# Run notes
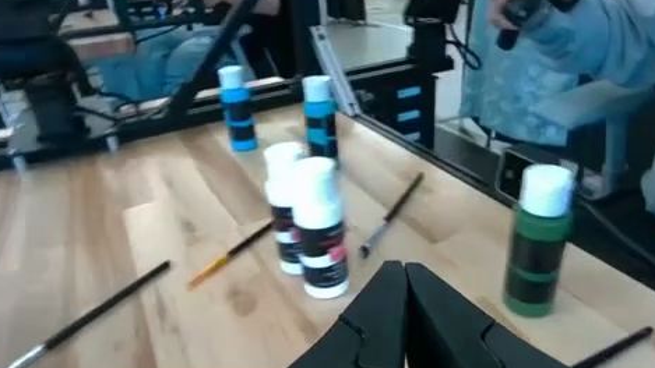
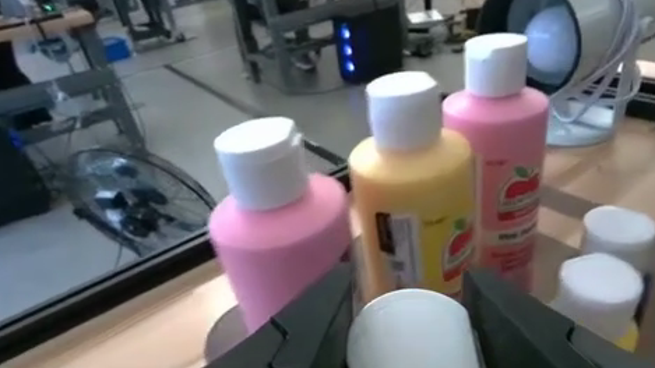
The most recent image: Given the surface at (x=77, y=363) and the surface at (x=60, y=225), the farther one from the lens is the surface at (x=60, y=225).
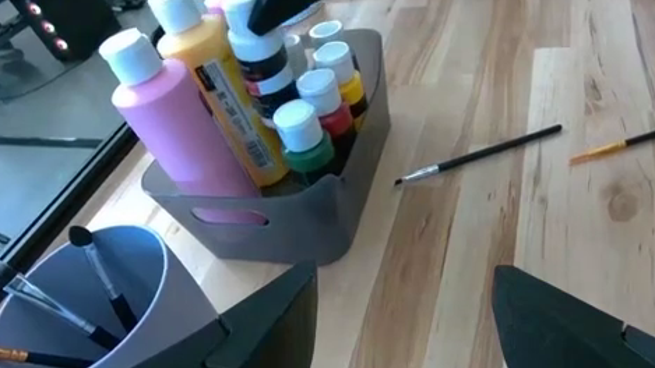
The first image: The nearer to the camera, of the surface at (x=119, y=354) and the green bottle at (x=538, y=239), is the green bottle at (x=538, y=239).
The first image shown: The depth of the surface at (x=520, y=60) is 2.133 m.
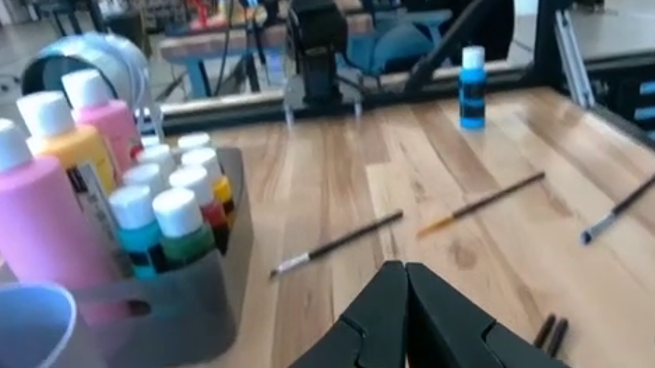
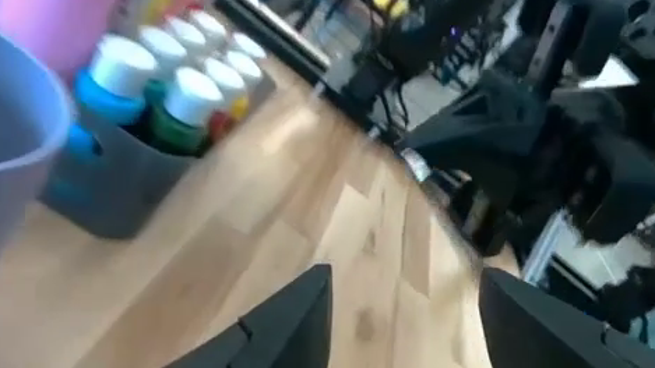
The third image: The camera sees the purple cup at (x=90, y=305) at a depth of 0.221 m.
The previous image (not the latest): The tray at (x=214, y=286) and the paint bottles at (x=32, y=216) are 0.108 m apart.
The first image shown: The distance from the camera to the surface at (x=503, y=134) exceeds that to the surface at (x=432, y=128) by 1.503 m.
